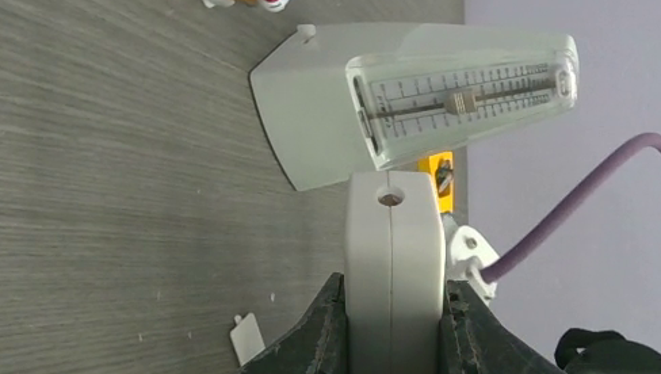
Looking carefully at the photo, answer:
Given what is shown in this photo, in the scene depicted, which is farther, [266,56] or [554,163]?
[554,163]

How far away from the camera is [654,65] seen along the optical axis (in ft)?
2.61

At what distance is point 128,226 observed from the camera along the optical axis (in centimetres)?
29.4

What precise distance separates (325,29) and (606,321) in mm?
609

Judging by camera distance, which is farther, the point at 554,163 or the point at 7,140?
the point at 554,163

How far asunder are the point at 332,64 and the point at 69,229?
18.1 centimetres

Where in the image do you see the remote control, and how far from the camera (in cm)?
[394, 232], 11.7 cm

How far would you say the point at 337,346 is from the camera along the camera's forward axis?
10.3cm

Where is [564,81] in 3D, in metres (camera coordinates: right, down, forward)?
(0.143, -0.064, 0.343)

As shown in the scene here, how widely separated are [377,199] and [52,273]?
0.598 ft

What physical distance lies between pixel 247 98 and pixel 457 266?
18.6 cm

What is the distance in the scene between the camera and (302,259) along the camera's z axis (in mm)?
434

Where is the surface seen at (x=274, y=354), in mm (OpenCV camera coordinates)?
(-9, 27, 97)

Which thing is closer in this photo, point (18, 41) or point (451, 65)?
point (18, 41)

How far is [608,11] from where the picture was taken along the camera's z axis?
837mm

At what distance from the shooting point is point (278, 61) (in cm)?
39.4

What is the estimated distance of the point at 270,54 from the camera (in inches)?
16.09

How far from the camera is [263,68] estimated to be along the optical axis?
0.39m
